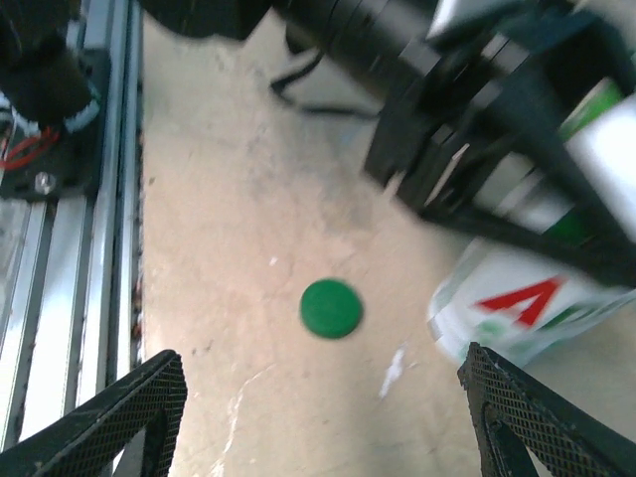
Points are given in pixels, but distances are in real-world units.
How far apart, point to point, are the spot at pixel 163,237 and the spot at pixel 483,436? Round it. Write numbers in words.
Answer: Ten inches.
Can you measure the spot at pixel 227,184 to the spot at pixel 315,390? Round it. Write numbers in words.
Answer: Seven inches.
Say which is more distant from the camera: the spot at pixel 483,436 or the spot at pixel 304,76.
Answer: The spot at pixel 304,76.
